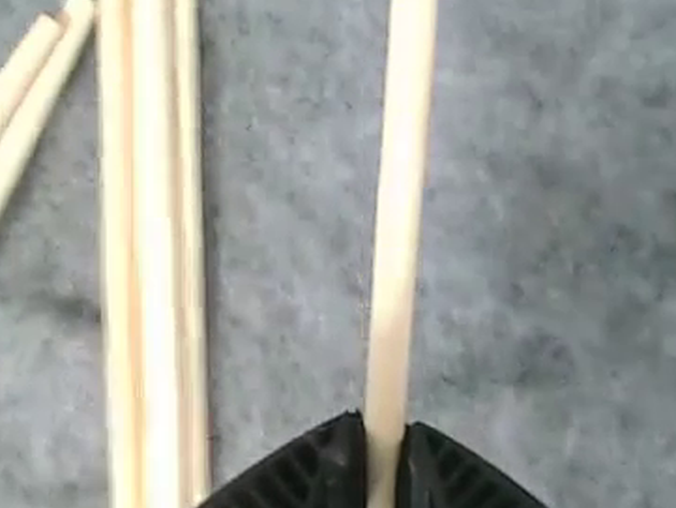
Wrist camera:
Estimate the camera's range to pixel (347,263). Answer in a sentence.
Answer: Pixel (347,263) appears at a camera distance of 16.7 centimeters.
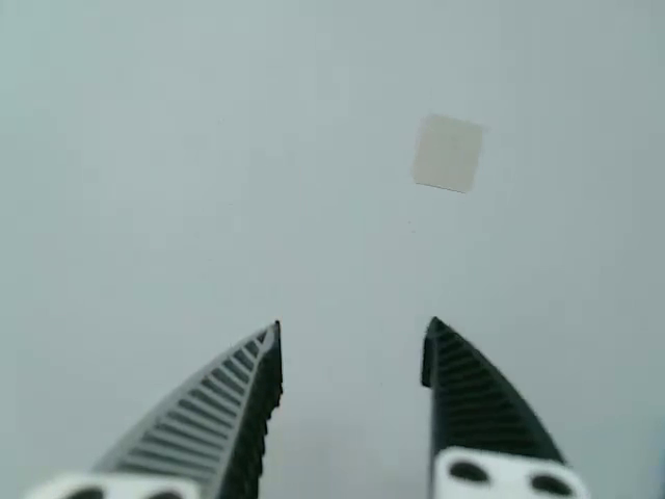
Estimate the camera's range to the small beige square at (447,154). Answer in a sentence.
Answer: The small beige square at (447,154) appears at a camera distance of 40.7 centimeters.
